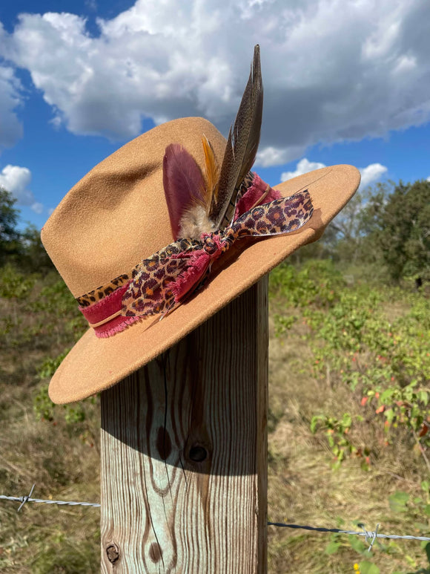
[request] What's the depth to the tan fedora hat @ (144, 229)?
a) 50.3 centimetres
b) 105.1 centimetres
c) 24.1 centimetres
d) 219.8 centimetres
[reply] a) 50.3 centimetres
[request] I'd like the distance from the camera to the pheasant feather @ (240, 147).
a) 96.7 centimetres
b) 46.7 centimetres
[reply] b) 46.7 centimetres
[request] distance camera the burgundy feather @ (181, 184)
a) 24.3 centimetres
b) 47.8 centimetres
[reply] b) 47.8 centimetres
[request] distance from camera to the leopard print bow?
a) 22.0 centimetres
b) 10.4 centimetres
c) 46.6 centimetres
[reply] c) 46.6 centimetres
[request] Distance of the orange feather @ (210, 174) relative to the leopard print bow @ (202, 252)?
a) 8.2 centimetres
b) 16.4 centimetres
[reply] a) 8.2 centimetres
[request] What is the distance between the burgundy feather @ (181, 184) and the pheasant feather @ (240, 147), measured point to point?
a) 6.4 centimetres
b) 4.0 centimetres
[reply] a) 6.4 centimetres
